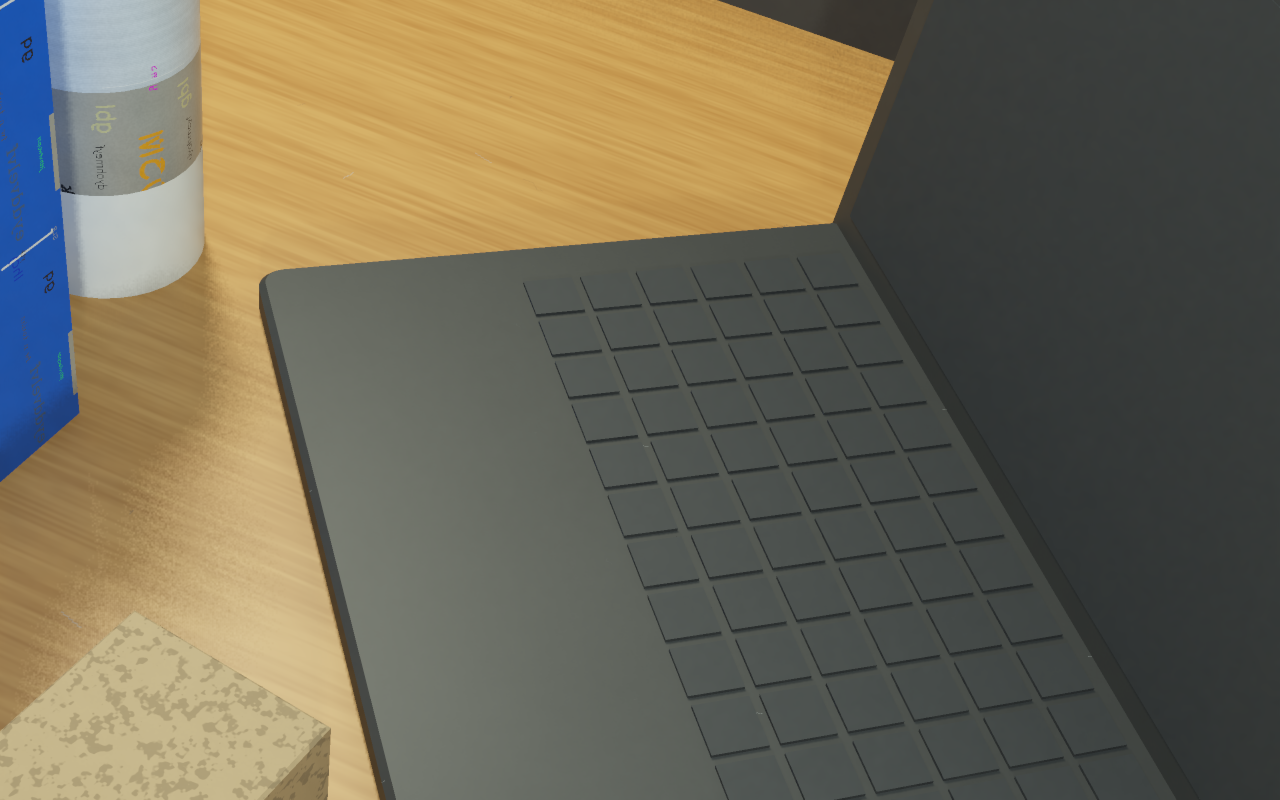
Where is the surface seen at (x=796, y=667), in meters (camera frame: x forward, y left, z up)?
(0.499, -0.042, -0.071)

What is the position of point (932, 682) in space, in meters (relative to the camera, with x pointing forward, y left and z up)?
(0.502, -0.078, -0.075)

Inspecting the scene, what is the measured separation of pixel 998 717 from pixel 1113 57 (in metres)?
0.18

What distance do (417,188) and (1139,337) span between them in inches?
10.43

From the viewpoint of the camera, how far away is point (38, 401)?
1.718 feet

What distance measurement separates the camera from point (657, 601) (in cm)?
50.9

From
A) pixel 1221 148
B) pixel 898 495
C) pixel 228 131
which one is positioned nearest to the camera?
pixel 1221 148

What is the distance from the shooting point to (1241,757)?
461mm

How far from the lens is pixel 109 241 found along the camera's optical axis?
1.870 feet

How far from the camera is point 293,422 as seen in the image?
543mm

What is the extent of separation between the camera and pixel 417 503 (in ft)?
1.72

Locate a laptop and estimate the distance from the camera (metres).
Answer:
(842, 455), 0.563 metres

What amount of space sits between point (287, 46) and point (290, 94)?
3.1 cm

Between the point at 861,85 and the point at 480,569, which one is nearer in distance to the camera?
the point at 480,569

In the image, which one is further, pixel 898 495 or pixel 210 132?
pixel 210 132

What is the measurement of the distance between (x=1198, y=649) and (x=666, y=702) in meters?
0.14

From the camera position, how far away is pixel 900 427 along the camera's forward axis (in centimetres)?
57.4

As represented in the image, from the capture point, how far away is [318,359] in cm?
56.1
